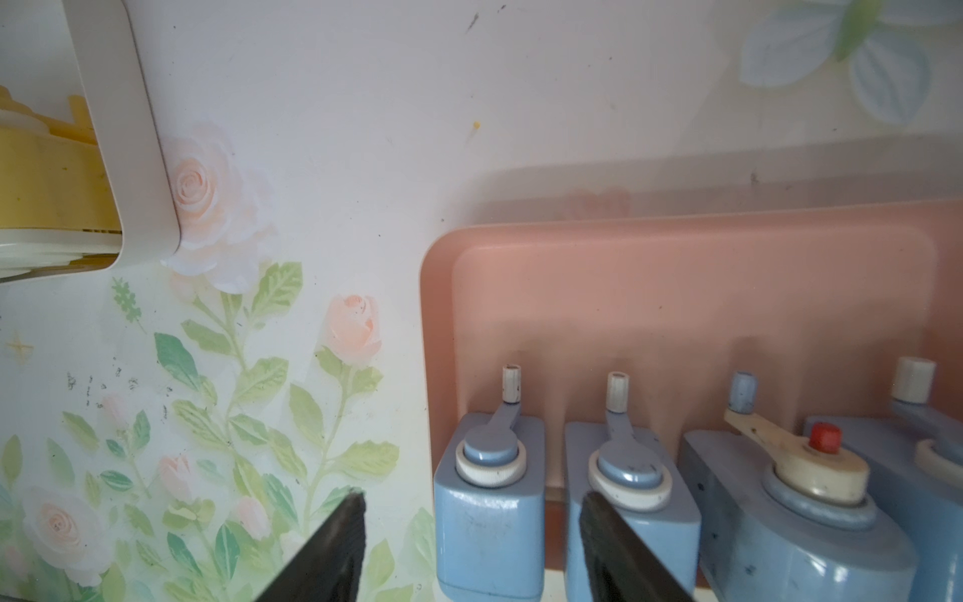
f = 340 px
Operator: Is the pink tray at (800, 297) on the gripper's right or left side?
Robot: Going by the photo, right.
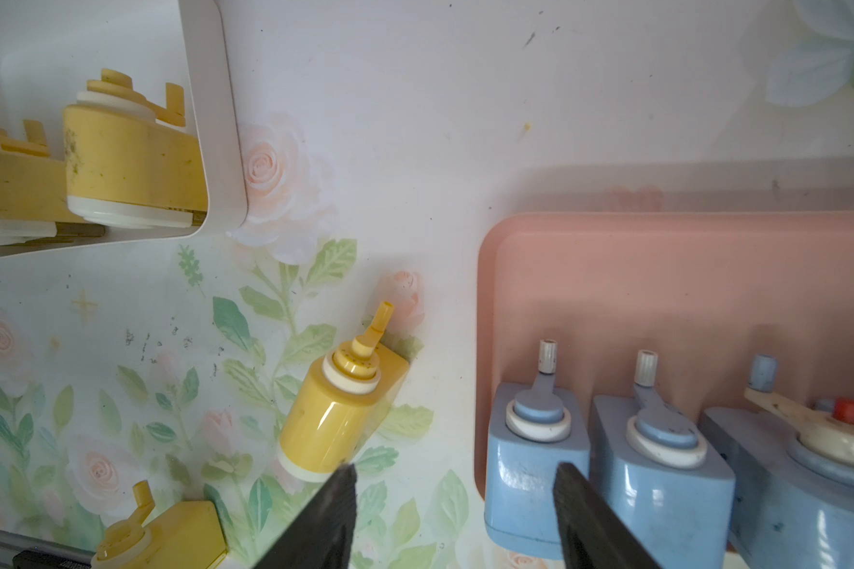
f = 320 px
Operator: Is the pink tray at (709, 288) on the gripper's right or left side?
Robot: Going by the photo, right.
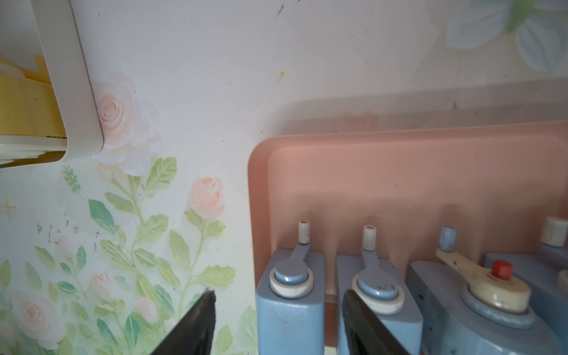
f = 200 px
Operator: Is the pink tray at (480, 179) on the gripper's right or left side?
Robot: Going by the photo, right.
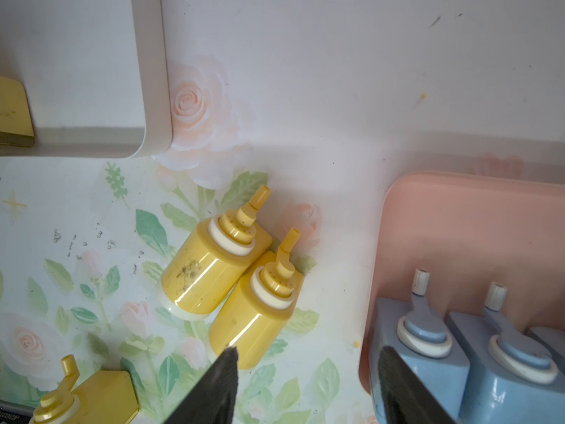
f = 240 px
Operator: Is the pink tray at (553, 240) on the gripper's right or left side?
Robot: Going by the photo, right.
